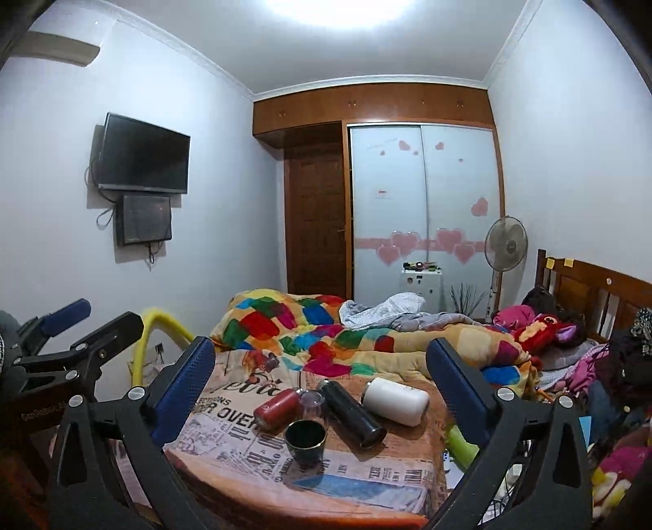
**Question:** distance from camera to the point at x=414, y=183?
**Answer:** About 81.9 inches from the camera.

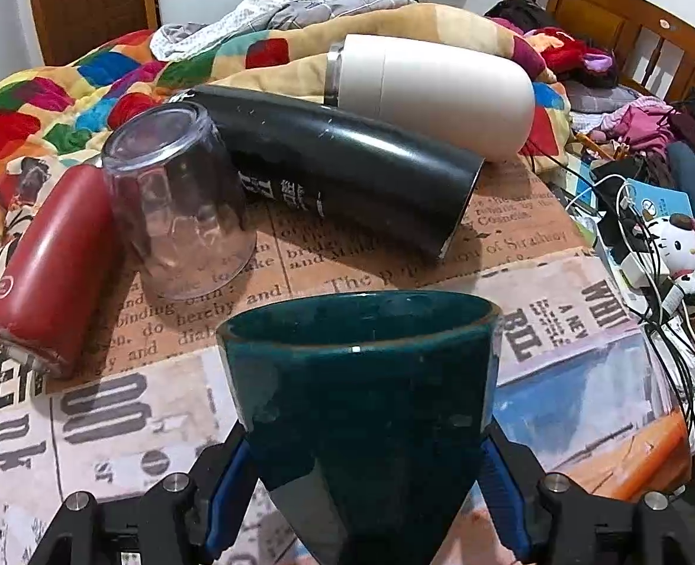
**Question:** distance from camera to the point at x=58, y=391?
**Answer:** About 5.6 inches from the camera.

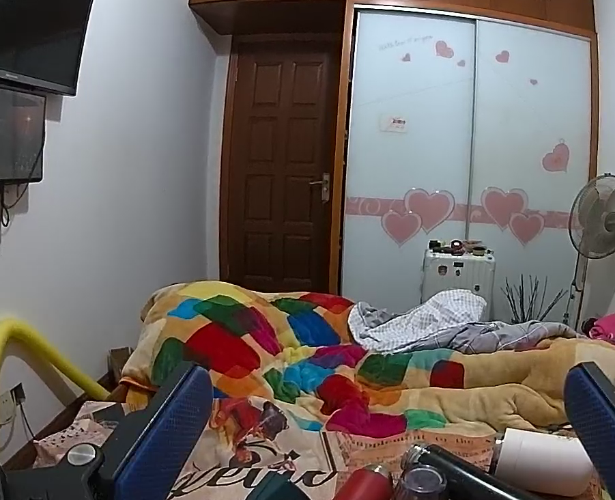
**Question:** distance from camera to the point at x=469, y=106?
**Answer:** About 83.2 inches from the camera.

